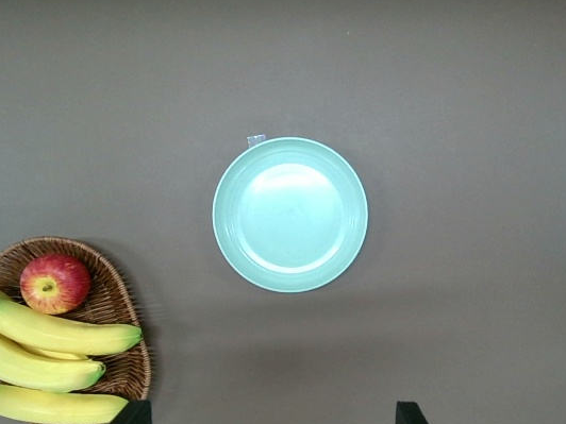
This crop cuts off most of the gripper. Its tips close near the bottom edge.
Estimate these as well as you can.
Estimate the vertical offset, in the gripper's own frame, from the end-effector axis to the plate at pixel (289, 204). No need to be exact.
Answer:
4 inches up
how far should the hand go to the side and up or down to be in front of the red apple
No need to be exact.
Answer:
11 inches to the left, then 0 inches up
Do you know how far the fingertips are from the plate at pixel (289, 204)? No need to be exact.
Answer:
16 inches
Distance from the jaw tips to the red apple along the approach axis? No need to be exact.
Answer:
13 inches
